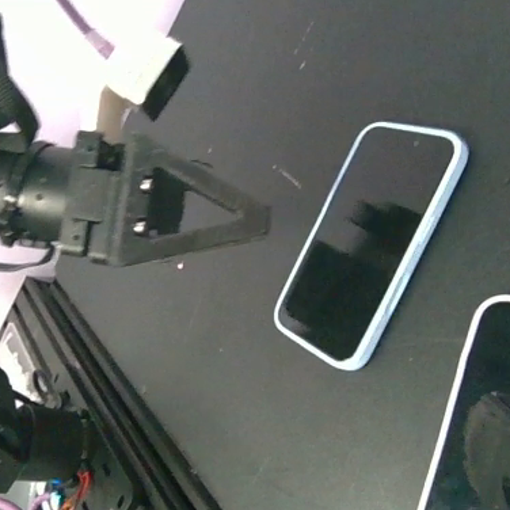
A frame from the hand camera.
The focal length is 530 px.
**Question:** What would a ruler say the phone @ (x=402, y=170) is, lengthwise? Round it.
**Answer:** 15 centimetres

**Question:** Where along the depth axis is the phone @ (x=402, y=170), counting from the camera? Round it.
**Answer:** 33 centimetres

